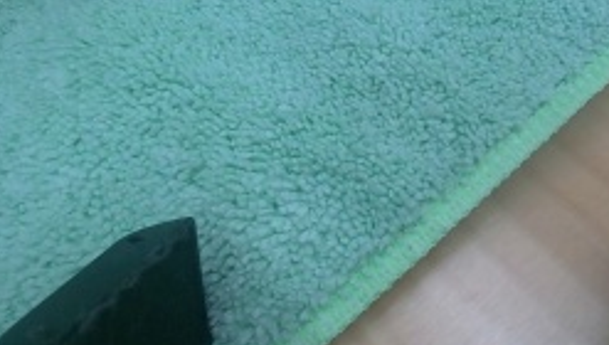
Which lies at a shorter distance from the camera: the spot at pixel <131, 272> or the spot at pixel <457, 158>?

the spot at pixel <131, 272>

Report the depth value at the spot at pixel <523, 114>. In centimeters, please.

roughly 9.7 centimeters

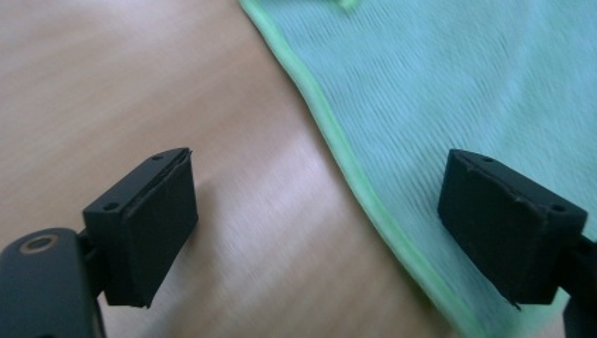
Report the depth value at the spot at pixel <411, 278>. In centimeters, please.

roughly 9.5 centimeters

